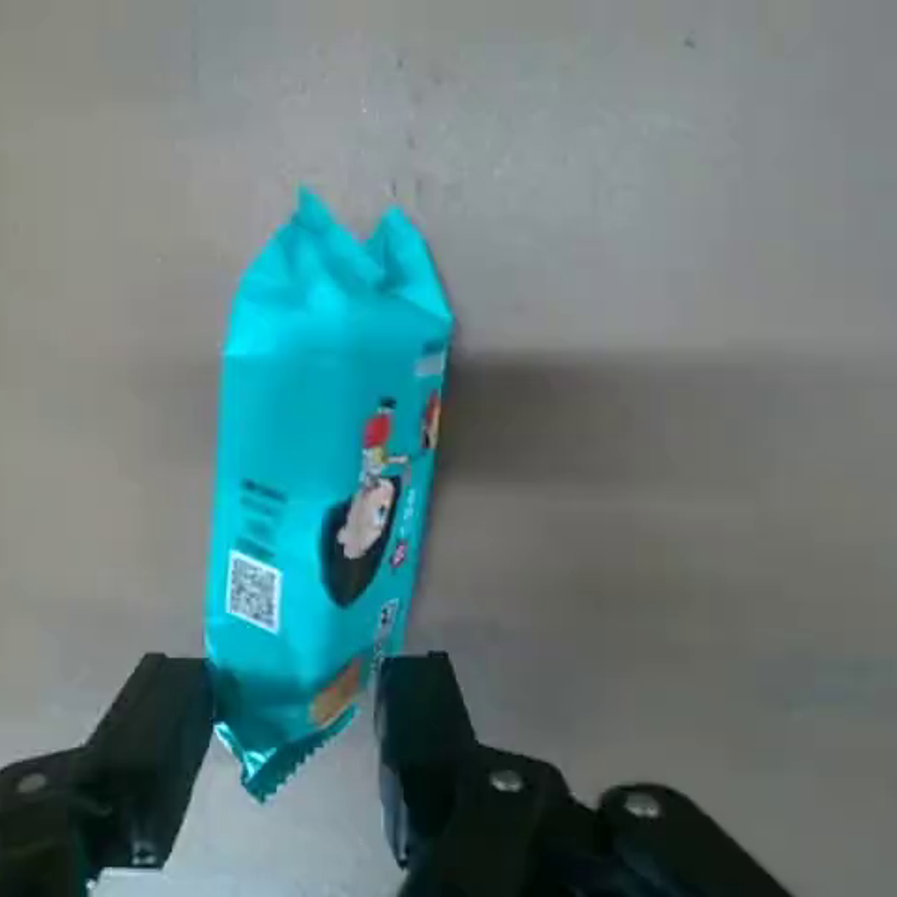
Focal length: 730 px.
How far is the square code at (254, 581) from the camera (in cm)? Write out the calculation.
Actual size: about 1.4 cm
Opposite edges: (250, 622), (257, 559)
Size in pixels = sqrt((257 - 250)^2 + (622 - 559)^2) = 63 px
Distance = focal length * actual size / size in pixels = 730 * 1.4 / 63 = 16.2 cm
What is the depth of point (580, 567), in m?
0.185
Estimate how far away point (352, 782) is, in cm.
21.3
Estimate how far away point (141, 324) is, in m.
0.193
